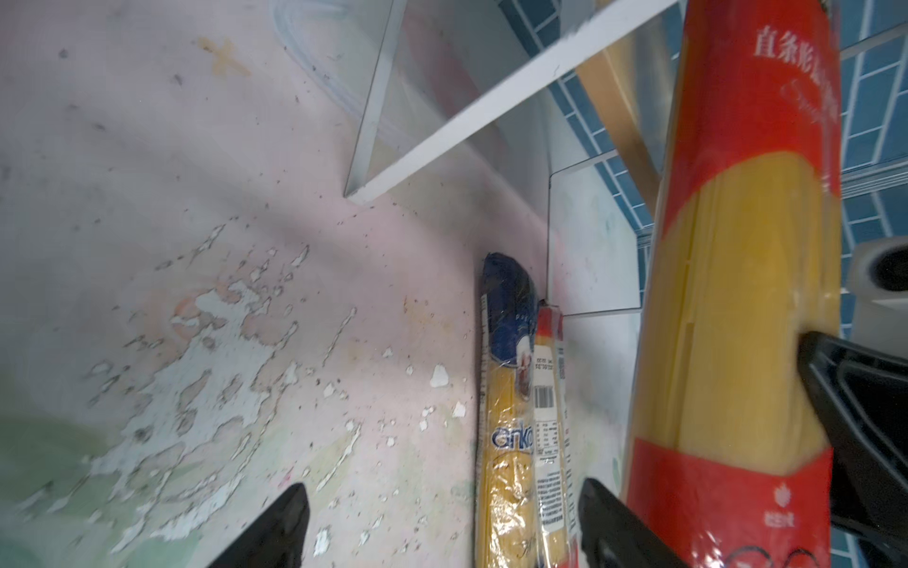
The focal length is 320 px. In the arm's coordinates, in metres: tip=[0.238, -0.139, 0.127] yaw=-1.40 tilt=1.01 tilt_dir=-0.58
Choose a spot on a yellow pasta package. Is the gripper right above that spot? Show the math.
Yellow pasta package: pixel (506, 490)
Where the gripper would land: (287, 435)
Gap right in the picture ~ 0.166 m
Gap up in the picture ~ -0.057 m
Picture right, in the arm's axes = (cos(yaw), sin(yaw)) = (cos(-1.40), sin(-1.40)) = (0.170, -0.985)
Picture up, in the arm's axes = (-sin(yaw), cos(yaw)) = (0.985, 0.170)
Move = gap right * picture right + gap up * picture up = 0.166 * (0.170, -0.985) + (-0.057) * (0.985, 0.170) = (-0.028, -0.173) m
Target = tip + move = (0.238, -0.139) + (-0.028, -0.173) = (0.210, -0.312) m
Distance to move = sqrt((-0.028)**2 + (-0.173)**2) = 0.175 m
Lined up (within 0.02 m)? 0.175 >= 0.02, so no
